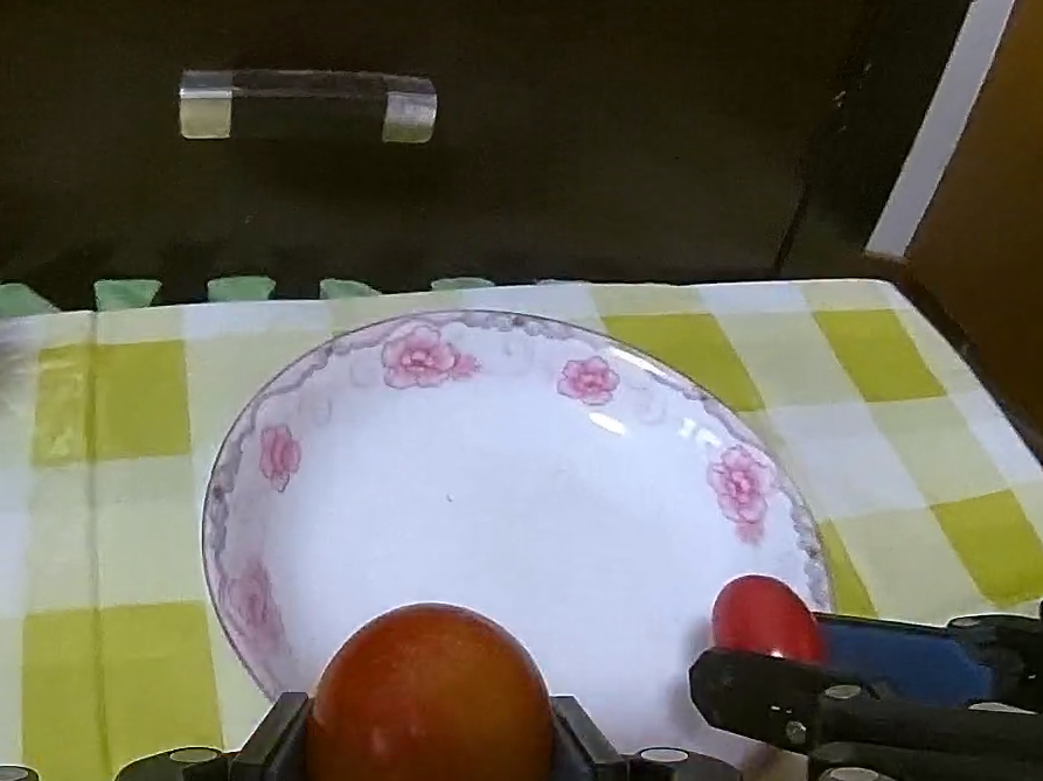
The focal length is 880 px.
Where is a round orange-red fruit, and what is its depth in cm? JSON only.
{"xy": [433, 725], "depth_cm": 12.7}
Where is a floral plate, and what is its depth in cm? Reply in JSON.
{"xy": [671, 381], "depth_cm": 28.8}
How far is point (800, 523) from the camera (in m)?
0.257
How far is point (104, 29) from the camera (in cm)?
24.8
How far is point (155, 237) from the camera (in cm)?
31.4
